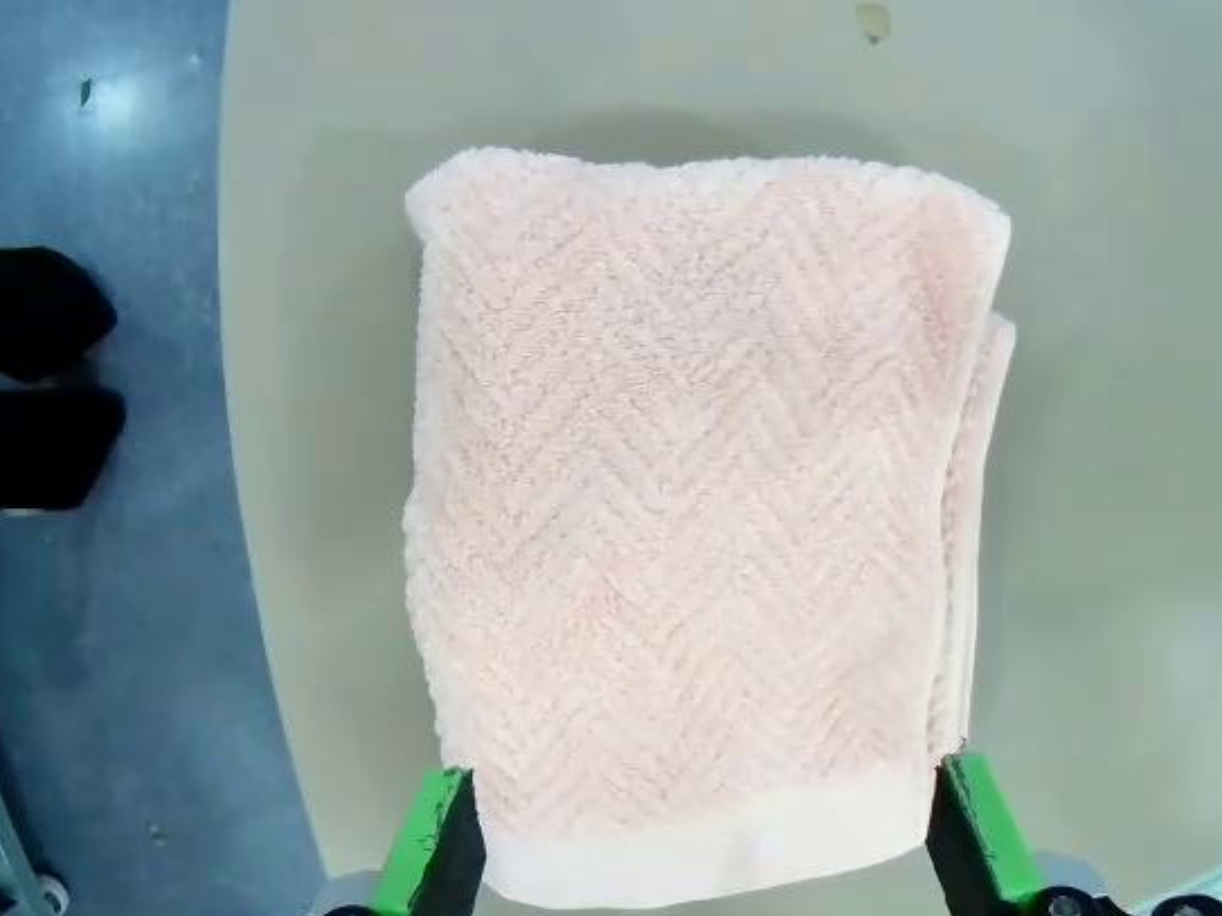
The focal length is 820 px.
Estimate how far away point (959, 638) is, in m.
0.283
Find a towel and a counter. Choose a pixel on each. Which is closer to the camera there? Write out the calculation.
Towel: pixel (701, 507), depth ~ 24.9 cm
Counter: pixel (1207, 451), depth ~ 38.3 cm
Depths: 24.9 < 38.3
Closer to the camera: towel
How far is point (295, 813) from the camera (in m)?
1.208
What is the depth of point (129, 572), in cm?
104.1
